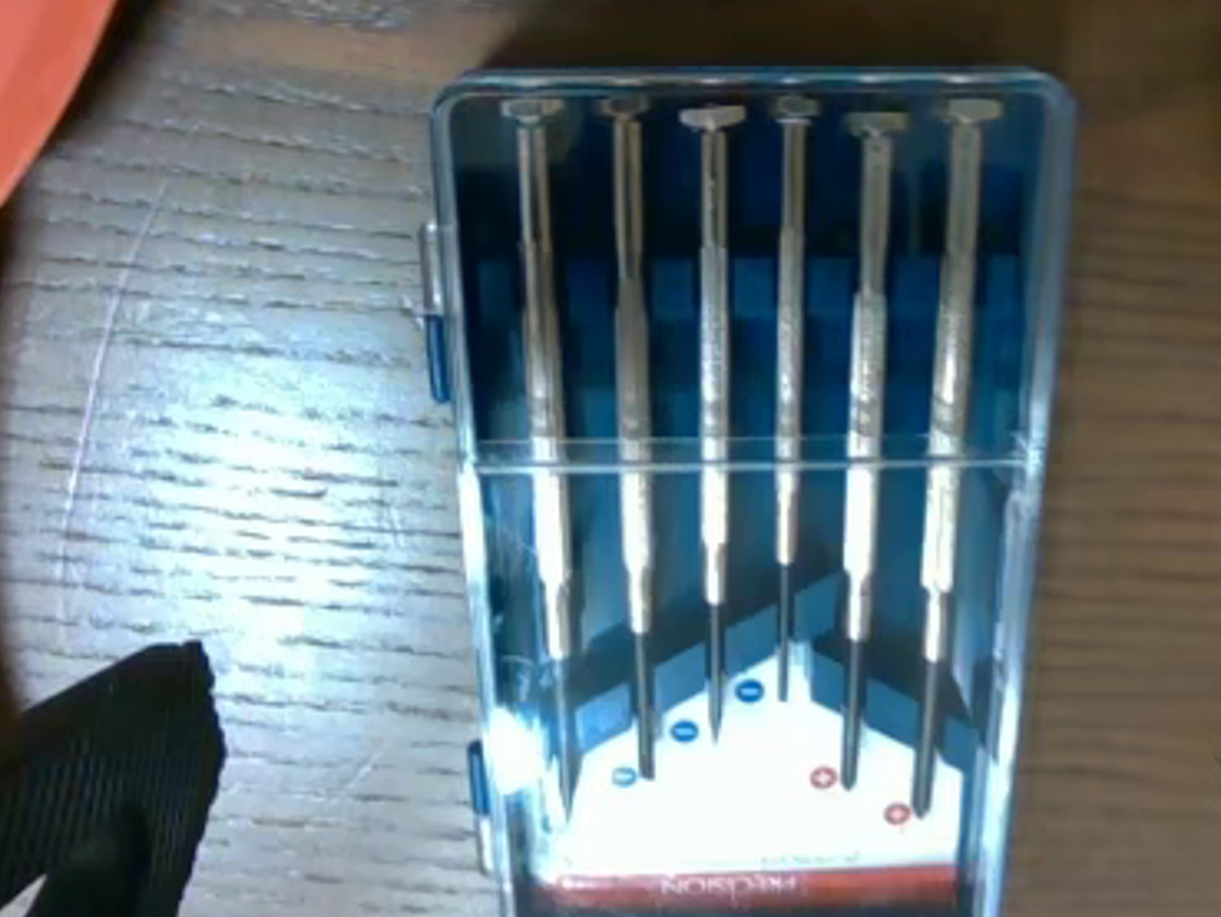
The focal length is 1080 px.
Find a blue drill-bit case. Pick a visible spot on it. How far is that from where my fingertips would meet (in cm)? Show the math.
Where the fingertips would meet: pixel (716, 734), depth ≈ 9.5 cm
Blue drill-bit case: pixel (732, 845), depth ≈ 16.1 cm
Ahead = object depth - fingertip depth = 16.1 - 9.5 = 6.6 cm
Right of the fingertips ≈ 0.2 cm
Down from the fingertips ≈ 4.1 cm
Straight-line distance = sqrt(ahead^2 + right^2 + down^2) = sqrt(6.6^2 + 0.2^2 + 4.1^2) = 7.8 cm
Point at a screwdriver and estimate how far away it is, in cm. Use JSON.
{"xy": [967, 114], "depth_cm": 12.4}
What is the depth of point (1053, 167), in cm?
12.9
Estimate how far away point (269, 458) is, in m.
0.144
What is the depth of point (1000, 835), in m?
0.165
